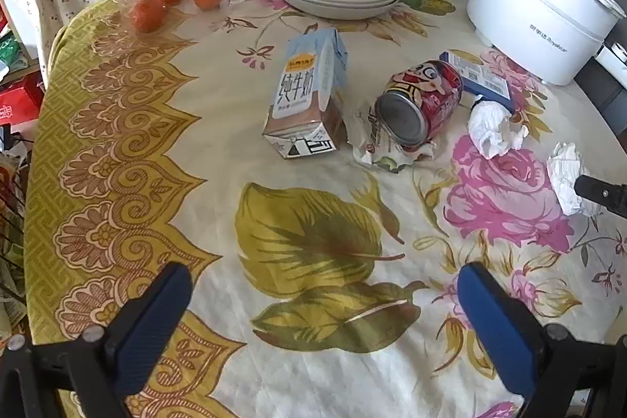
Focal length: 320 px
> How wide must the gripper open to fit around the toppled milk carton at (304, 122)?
52 mm
